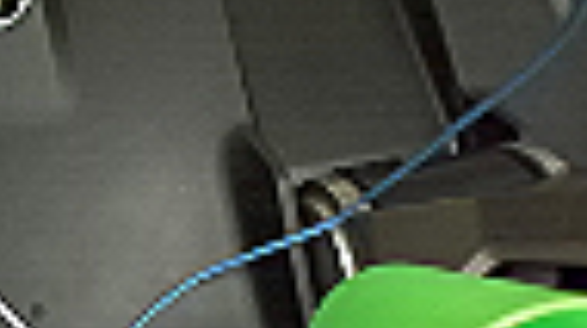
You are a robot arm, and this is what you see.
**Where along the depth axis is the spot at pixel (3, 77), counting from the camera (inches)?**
Somewhere near 15.3 in.

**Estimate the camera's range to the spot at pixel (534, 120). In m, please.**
Approximately 0.530 m.

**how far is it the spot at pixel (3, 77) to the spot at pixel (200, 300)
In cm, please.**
It's about 21.3 cm.

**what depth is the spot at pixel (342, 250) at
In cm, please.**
Around 33.6 cm.

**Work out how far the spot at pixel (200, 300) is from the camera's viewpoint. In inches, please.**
I'd say 14.9 in.

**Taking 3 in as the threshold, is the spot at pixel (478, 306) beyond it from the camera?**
Yes

